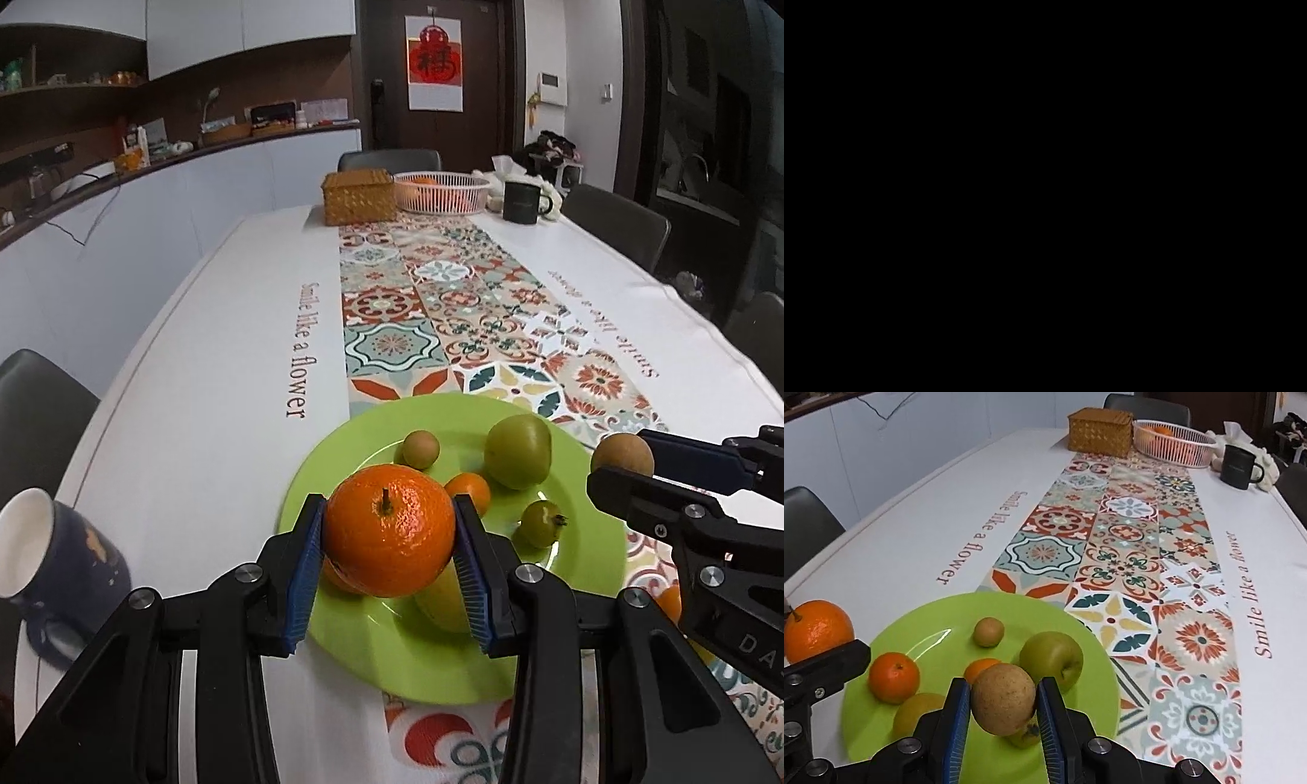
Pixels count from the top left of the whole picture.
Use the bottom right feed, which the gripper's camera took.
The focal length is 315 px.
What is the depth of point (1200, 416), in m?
1.582
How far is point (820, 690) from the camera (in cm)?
11.0
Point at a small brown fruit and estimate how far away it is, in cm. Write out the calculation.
Pixel: (989, 632)
Opposite edges: (982, 648), (995, 618)
Apparent size = sqrt((995 - 982)**2 + (648 - 618)**2) = 33 px
Actual size ~ 2.9 cm
Depth = focal length * actual size / apparent size = 315 * 2.9 / 33 = 27.7 cm
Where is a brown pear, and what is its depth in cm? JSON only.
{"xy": [1004, 699], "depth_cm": 10.8}
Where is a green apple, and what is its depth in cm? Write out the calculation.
Pixel: (1052, 658)
Opposite edges: (1022, 647), (1082, 670)
Apparent size = sqrt((1082 - 1022)**2 + (670 - 647)**2) = 64 px
Actual size ~ 4.8 cm
Depth = focal length * actual size / apparent size = 315 * 4.8 / 64 = 23.6 cm
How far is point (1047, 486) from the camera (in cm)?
57.1
